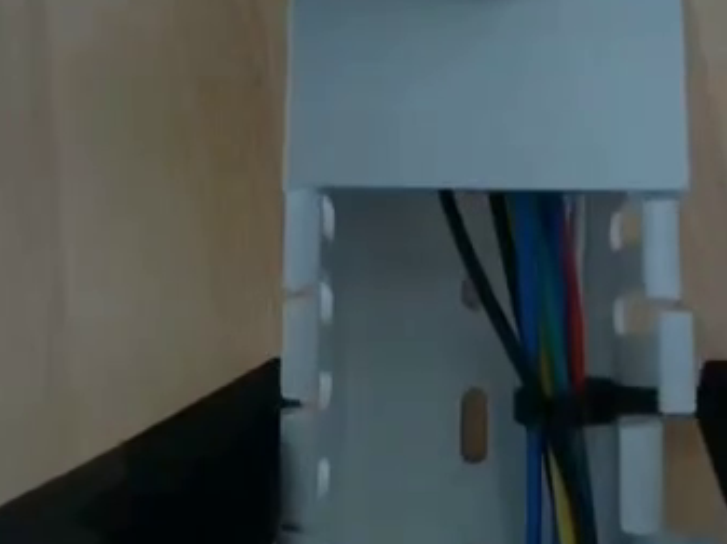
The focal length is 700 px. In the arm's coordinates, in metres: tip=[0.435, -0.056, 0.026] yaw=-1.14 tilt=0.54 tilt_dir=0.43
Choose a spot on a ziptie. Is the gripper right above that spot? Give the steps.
Ziptie: at (579, 400)
Spot straight below the gripper: (506, 386)
Gap right in the image ≈ 0.011 m
Gap up in the image ≈ -0.002 m
Image right, in the arm's axes = (cos(yaw), sin(yaw)) = (cos(-1.14), sin(-1.14)) = (0.418, -0.909)
Image up, in the arm's axes = (-sin(yaw), cos(yaw)) = (0.909, 0.418)
Move = gap right × image right + gap up × image up = 0.011 × (0.418, -0.909) + (-0.002) × (0.909, 0.418) = (0.003, -0.011) m
Target = tip + move = (0.435, -0.056) + (0.003, -0.011) = (0.438, -0.067) m
Length of the move = √(0.003² + (-0.011)²) = 0.011 m
Lined up (within 0.02 m)? 0.011 < 0.02, so yes
